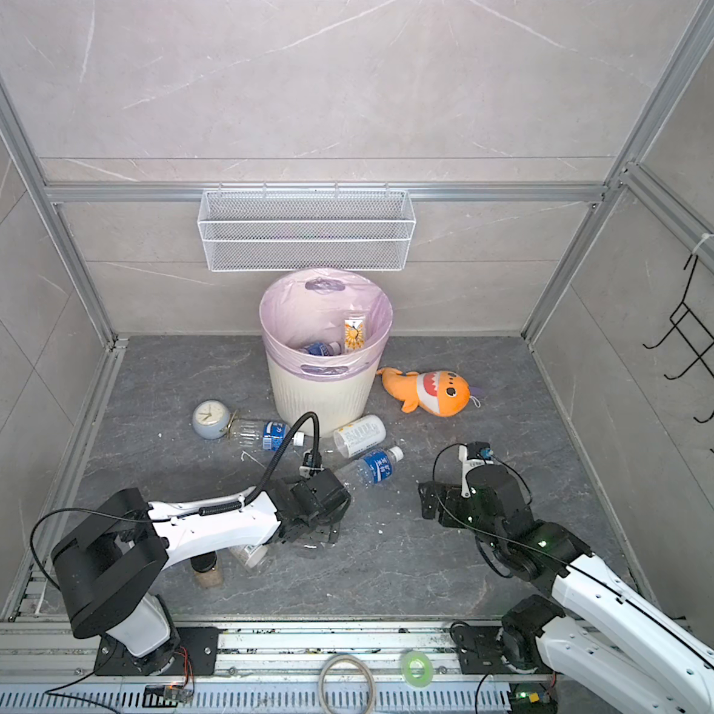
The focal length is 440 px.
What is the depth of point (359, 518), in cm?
90.5
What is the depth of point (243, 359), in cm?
117.9
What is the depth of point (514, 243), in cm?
103.9
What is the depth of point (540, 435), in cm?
103.4
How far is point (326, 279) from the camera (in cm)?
95.7
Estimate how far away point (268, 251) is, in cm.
104.9
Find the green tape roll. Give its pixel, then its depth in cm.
(405, 660), 74.4 cm
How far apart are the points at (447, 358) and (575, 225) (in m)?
0.418
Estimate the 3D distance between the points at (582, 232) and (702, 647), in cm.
84.4
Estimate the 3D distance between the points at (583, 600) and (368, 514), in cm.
43.4
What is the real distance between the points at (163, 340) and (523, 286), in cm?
97.3
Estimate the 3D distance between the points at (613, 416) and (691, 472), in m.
0.218
